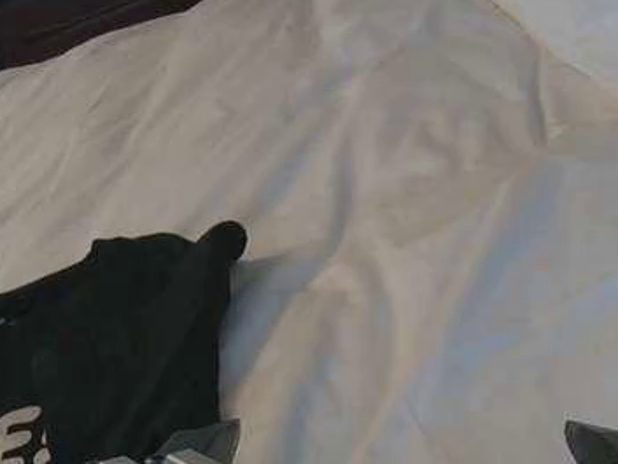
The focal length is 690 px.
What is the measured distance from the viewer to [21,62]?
309.4 centimetres

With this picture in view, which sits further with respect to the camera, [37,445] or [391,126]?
[391,126]

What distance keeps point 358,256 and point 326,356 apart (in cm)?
10.6

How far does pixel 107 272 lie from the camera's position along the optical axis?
623 millimetres

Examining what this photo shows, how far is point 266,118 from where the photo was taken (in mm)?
800

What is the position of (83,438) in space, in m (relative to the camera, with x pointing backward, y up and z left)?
(-0.453, -0.135, 0.146)

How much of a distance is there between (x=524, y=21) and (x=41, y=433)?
0.660 m

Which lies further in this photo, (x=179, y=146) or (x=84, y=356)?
(x=179, y=146)

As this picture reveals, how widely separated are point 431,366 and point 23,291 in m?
0.413

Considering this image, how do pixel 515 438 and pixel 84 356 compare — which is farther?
pixel 84 356

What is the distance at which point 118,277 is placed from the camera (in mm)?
610

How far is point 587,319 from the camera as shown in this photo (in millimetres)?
375

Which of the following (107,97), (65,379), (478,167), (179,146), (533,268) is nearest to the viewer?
(533,268)

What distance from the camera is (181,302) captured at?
515 mm

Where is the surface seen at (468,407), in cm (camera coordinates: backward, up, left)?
(-36.6, -9.6, -8.7)

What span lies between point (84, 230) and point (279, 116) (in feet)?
0.801

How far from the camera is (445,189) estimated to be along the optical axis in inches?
21.69

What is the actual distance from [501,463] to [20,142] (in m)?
0.947

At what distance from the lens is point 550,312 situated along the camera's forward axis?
1.282 ft

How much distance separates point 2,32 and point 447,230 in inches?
119.62

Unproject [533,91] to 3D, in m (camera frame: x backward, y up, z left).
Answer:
(-0.660, 0.136, -0.218)

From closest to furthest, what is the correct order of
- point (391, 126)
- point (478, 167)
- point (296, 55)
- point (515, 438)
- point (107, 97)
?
1. point (515, 438)
2. point (478, 167)
3. point (391, 126)
4. point (296, 55)
5. point (107, 97)

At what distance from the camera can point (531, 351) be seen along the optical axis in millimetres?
376
